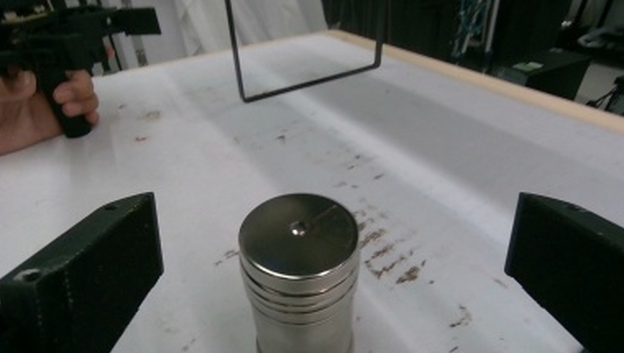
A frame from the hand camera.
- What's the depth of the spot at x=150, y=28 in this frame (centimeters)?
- 32.8 cm
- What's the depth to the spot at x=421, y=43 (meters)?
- 1.963 m
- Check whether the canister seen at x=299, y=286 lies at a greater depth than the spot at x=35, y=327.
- Yes
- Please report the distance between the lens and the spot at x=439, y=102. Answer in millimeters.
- 391 mm
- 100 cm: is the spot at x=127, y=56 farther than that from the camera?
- Yes
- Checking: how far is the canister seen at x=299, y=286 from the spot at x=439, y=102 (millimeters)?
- 338 mm
